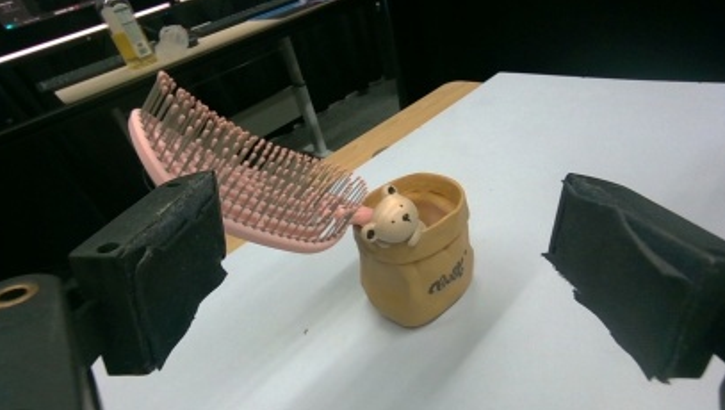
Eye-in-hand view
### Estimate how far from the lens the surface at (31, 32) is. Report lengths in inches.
approx. 45.3in

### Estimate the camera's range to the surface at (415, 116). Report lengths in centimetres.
approx. 60.1cm

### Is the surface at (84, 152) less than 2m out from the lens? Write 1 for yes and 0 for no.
1

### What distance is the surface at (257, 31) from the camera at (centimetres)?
approx. 110.7cm

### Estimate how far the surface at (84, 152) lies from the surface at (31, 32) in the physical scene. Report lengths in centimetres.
approx. 37.9cm

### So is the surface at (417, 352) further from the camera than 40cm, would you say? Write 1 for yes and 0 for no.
0

